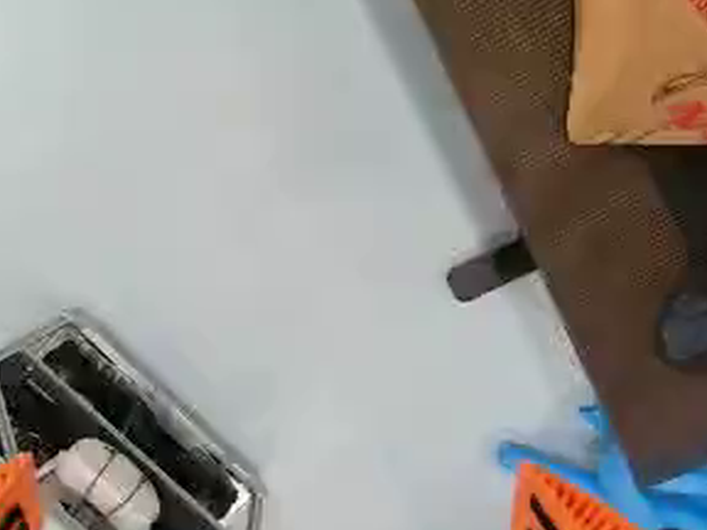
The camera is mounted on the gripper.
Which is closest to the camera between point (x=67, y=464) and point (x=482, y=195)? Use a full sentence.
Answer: Of point (x=67, y=464) and point (x=482, y=195), the camera is closer to point (x=67, y=464).
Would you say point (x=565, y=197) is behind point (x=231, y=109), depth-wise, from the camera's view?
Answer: no
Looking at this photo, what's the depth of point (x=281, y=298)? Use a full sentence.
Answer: The estimated depth of point (x=281, y=298) from the camera is 1173 mm.
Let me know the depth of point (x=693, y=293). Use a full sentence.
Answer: The camera is separated from point (x=693, y=293) by 576 mm.
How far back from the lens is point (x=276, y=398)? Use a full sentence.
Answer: Seen from the camera, point (x=276, y=398) lies at a depth of 1198 mm.
